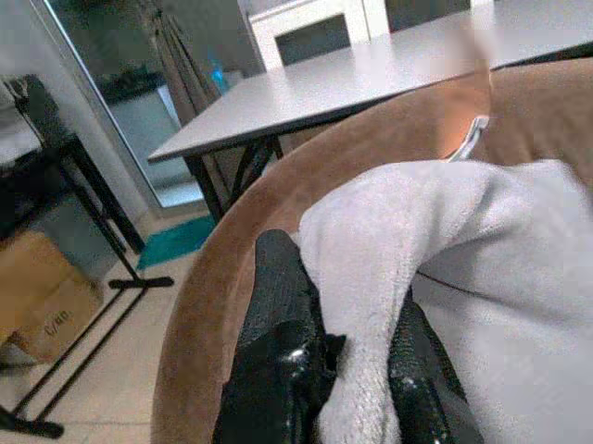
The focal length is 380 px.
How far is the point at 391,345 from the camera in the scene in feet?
0.20

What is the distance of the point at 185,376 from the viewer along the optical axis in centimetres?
32.9

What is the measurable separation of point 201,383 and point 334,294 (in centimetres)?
30.2

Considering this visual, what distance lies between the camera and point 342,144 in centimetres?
47.4

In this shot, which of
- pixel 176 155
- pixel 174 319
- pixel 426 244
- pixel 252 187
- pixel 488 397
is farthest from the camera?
pixel 176 155

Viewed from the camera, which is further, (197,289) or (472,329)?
(197,289)

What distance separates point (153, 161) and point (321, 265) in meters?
0.73

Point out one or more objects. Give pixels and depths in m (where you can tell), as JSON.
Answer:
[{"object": "brown sofa", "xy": [232, 278], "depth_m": 0.380}, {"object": "cardboard box", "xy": [43, 301]}]

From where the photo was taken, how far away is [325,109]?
61.2cm

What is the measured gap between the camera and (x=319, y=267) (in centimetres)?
6.7

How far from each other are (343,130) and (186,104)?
1.22 meters

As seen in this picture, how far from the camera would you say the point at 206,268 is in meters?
0.40

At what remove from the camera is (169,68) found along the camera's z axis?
1472 mm

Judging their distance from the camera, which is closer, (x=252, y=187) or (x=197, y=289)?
(x=197, y=289)

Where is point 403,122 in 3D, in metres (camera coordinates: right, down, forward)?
(0.134, -0.124, 0.478)

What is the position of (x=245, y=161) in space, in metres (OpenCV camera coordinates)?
(-0.122, -0.133, 0.859)

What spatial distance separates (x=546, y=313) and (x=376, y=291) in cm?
6.3

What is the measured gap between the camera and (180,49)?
1.43 metres
